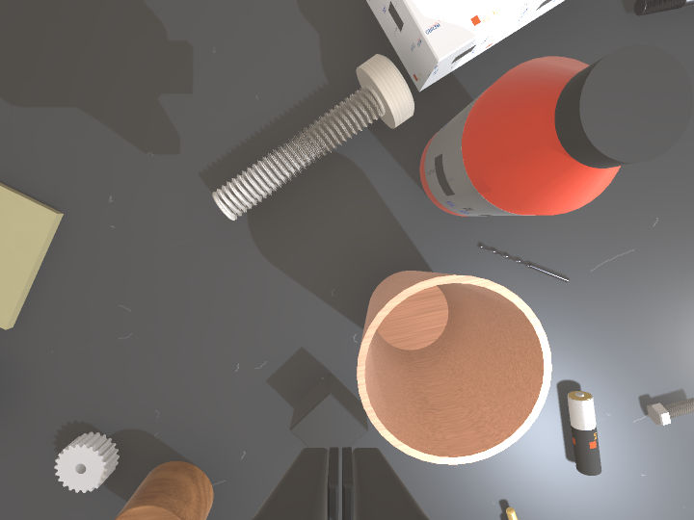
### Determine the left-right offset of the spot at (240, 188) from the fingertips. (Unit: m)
0.055 m to the left.

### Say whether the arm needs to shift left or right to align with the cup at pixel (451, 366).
Right.

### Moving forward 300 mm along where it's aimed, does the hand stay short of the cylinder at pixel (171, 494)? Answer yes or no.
No.

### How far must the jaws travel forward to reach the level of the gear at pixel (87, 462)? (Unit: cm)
15.7 cm.

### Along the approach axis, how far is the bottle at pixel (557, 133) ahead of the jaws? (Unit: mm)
25 mm.

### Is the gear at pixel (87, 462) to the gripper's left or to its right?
Left.

